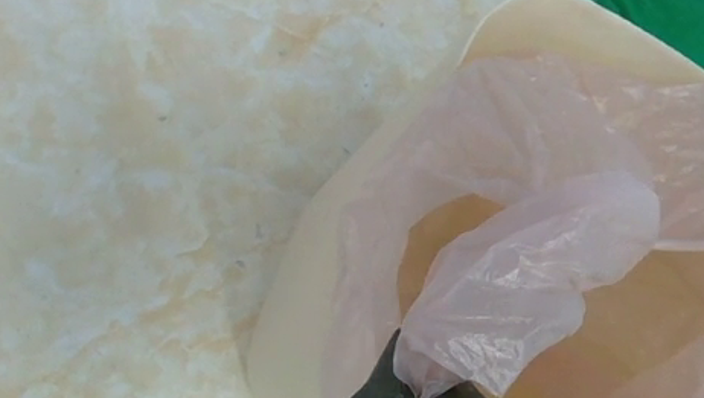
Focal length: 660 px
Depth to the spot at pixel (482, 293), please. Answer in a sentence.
The range from the camera to the spot at pixel (482, 293) is 121 millimetres.
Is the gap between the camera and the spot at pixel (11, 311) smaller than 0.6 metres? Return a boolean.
true
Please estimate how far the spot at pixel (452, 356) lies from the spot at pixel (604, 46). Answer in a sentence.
Between the spot at pixel (452, 356) and the spot at pixel (604, 46), the distance is 199 millimetres.
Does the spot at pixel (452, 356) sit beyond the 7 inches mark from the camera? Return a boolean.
false
